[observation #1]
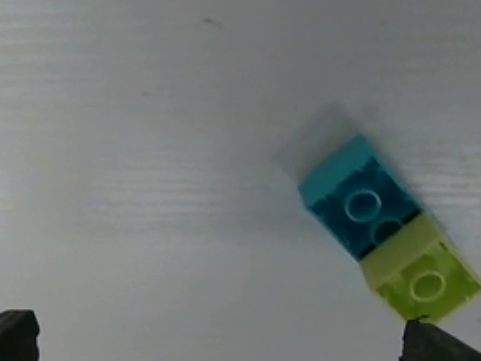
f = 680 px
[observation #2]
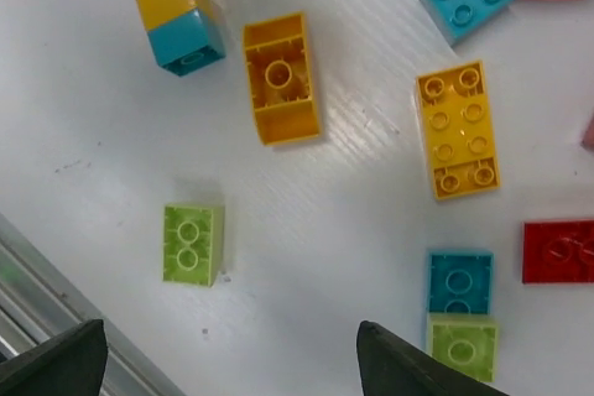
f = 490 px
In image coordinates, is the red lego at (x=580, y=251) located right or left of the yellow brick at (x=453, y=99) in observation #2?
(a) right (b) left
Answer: (a)
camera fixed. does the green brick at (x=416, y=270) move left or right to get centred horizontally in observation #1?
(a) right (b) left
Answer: (b)
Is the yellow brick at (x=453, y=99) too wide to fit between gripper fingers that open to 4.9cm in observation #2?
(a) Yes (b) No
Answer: (b)
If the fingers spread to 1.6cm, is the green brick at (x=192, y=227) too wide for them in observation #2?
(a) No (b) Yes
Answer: (b)
